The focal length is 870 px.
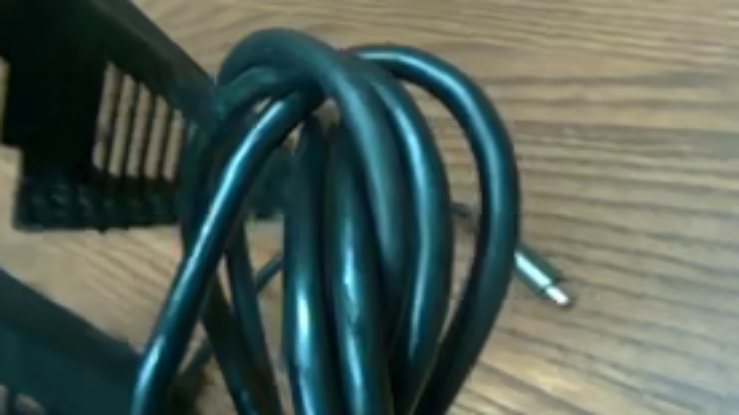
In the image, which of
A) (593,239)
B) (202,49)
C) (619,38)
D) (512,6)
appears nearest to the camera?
(593,239)

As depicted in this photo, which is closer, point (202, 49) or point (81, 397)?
point (81, 397)

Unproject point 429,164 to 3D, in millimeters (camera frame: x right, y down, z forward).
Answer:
(7, -5, 97)

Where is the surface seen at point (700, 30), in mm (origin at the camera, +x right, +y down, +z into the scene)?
(123, -66, 319)

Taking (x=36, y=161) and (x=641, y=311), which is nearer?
(x=36, y=161)

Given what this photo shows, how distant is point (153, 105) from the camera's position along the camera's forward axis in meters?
0.21

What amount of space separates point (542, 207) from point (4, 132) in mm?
181

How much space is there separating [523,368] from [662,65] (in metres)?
0.12

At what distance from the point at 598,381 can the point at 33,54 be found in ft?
0.61

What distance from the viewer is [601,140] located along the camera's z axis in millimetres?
313

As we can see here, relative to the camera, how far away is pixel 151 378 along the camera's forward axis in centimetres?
11.3

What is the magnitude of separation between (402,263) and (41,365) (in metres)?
0.05

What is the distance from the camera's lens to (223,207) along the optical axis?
11.4cm

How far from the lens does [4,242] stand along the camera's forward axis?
45.2 centimetres

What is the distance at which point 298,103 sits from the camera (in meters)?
0.11

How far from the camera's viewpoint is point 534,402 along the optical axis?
0.27 m

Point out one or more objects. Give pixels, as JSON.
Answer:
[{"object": "looped cables", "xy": [362, 210]}]

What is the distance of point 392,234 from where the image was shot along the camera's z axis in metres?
0.09
